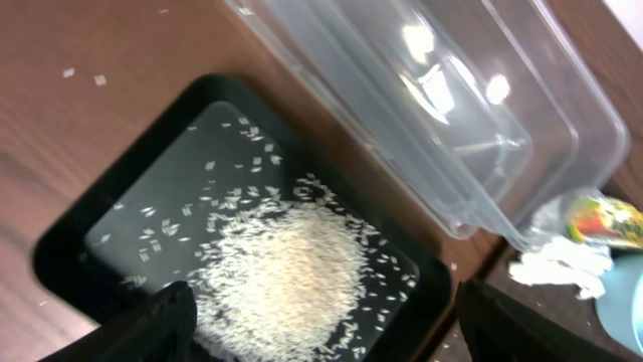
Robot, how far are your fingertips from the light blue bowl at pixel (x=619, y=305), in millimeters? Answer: 404
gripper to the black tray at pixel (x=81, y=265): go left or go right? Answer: left
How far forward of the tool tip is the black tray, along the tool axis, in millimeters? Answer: 118
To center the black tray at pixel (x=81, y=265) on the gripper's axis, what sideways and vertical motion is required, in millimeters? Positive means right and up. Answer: (-181, -91)
